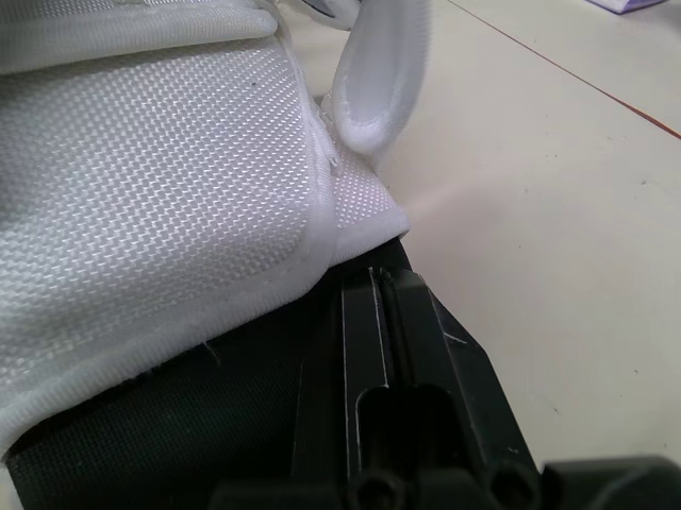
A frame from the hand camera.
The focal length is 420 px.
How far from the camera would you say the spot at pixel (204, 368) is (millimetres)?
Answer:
about 77 millimetres
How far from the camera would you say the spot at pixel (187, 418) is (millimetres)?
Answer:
about 74 millimetres
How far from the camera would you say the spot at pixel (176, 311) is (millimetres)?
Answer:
about 68 millimetres
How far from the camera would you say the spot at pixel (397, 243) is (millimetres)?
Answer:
about 97 millimetres
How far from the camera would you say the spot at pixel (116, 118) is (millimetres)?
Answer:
about 72 millimetres
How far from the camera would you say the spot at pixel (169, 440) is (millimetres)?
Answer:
about 72 millimetres
